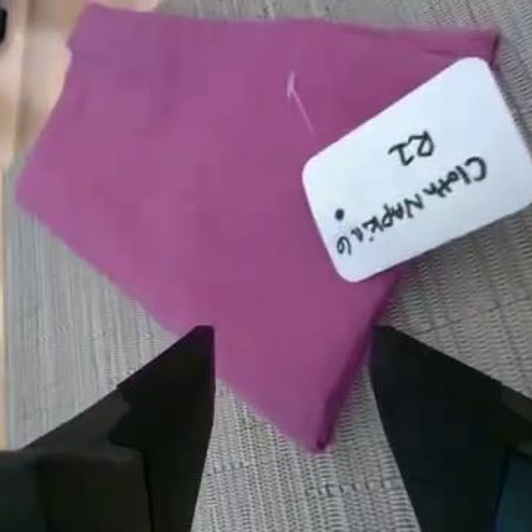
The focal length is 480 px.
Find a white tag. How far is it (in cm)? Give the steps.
Location: (426, 175)
Opposite edges: (313, 217), (515, 123)
Span in pixels = √((515 − 313)² + (217 − 123)²) = 223 px
Actual span ≈ 5.1 cm
Distance = focal length × actual span / span in pixels = 480 × 5.1 / 223 = 11.0 cm
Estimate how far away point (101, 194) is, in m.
0.224
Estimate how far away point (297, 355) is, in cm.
14.2
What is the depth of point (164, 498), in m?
0.066
